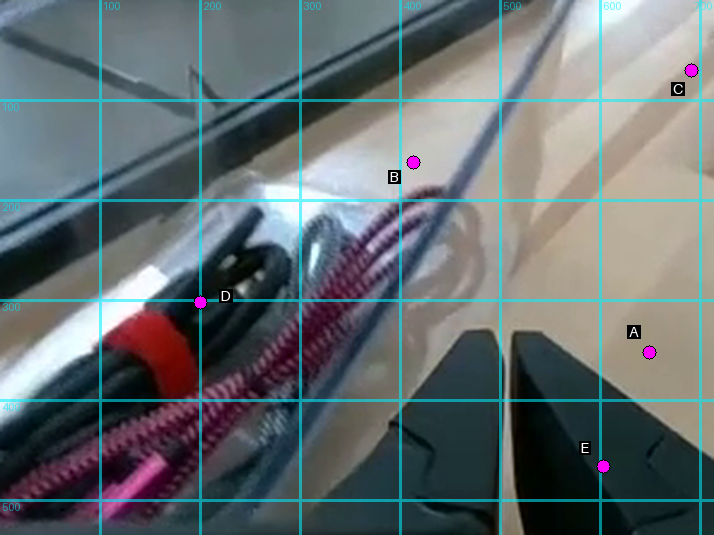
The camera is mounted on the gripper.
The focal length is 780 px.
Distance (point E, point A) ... 198 mm
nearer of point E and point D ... point E
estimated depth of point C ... 402 mm
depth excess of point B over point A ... 99 mm
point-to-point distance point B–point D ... 132 mm
